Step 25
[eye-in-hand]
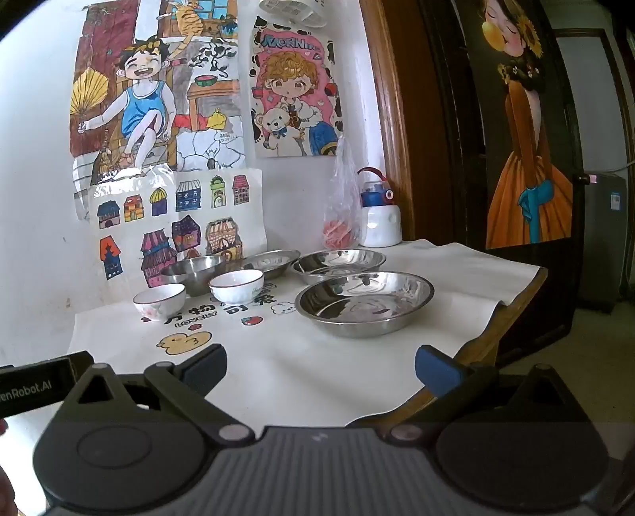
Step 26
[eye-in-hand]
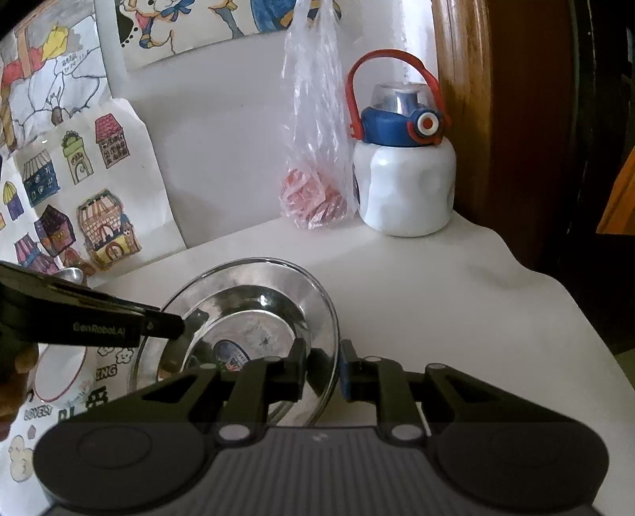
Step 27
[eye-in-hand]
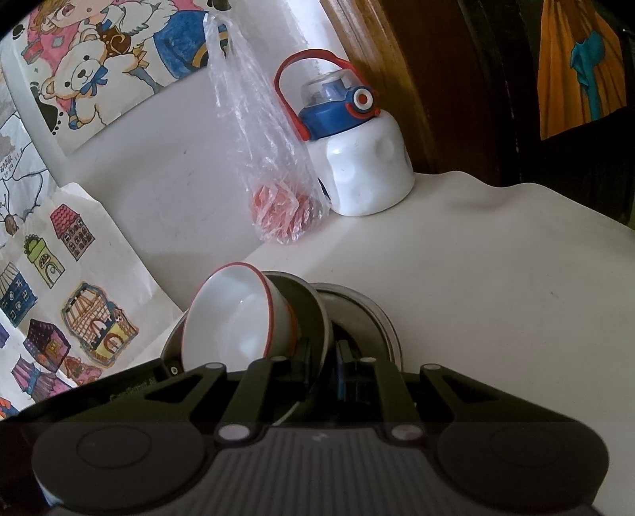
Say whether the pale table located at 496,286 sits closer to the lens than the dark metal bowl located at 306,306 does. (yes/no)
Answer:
no
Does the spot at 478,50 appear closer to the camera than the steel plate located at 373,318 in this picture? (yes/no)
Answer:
no
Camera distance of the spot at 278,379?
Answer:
3.7 in
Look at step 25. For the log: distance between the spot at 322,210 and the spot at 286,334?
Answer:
18.3 in
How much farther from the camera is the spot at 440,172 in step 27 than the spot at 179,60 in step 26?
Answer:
4.8 in
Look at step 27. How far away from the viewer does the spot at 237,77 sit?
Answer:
8.6 in
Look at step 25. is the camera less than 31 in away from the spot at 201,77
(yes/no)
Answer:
yes
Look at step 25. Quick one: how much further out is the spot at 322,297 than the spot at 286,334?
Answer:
2.0 in
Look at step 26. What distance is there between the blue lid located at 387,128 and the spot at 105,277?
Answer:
15.7 in
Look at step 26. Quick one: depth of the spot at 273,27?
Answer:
9.4 in
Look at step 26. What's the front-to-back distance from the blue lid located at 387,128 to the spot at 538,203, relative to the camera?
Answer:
4.5 in
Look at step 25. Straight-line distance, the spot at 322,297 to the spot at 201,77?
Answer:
20.8 in
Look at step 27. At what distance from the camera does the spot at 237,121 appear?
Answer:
9.6 in
